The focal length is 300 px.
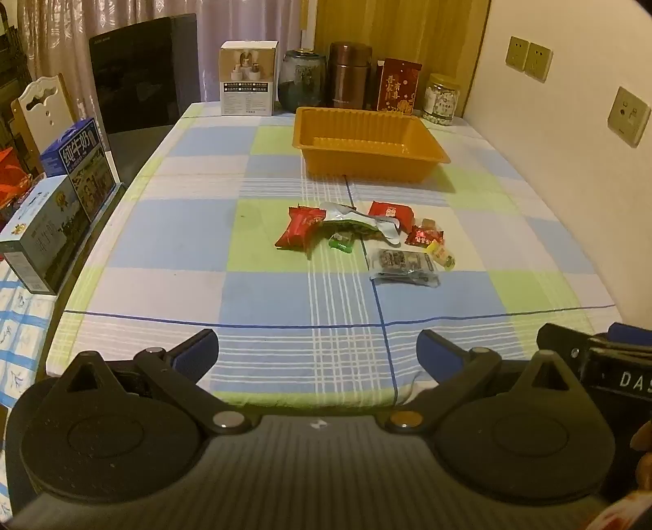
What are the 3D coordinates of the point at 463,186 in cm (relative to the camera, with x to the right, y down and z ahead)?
(28.6, -14.1, 54.3)

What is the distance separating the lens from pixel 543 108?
1.644 ft

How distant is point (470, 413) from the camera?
0.185 feet

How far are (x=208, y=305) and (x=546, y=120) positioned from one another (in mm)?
766

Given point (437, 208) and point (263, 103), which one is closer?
point (437, 208)

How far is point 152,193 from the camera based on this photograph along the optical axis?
1.473 ft

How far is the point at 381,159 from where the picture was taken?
47.9 cm

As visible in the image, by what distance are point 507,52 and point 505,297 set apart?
2.300 ft

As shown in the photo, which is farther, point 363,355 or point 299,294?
point 299,294

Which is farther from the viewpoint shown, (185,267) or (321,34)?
(321,34)

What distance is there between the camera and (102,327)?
0.900 feet

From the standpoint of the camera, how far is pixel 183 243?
37.8cm

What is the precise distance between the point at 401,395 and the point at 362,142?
0.53 meters

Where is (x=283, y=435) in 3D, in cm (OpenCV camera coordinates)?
(-0.7, 3.6, 5.4)

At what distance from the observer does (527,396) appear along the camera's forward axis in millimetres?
57

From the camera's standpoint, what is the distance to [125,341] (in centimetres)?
26.9

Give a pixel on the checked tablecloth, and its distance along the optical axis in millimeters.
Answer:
(195,244), 379 millimeters

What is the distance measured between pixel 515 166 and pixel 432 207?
389mm

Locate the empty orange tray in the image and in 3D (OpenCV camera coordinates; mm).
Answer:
[366, 142], at (106, -253, 629)
